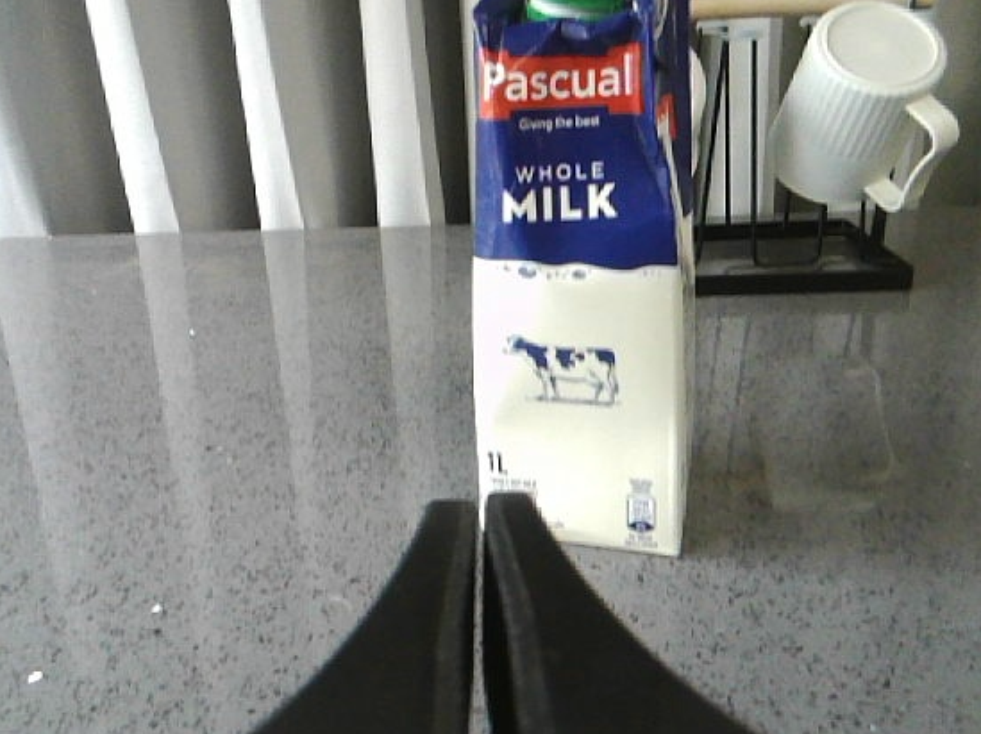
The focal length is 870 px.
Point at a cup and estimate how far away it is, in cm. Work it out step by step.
Location: (858, 100)
Opposite edges: (794, 77), (953, 145)
Apparent size = sqrt((953 - 794)^2 + (145 - 77)^2) = 173 px
Real size: about 9.8 cm
Distance from the camera = focal length * real size / apparent size = 870 * 9.8 / 173 = 49.3 cm
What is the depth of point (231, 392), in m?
0.467
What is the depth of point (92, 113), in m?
0.813
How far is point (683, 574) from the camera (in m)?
0.307
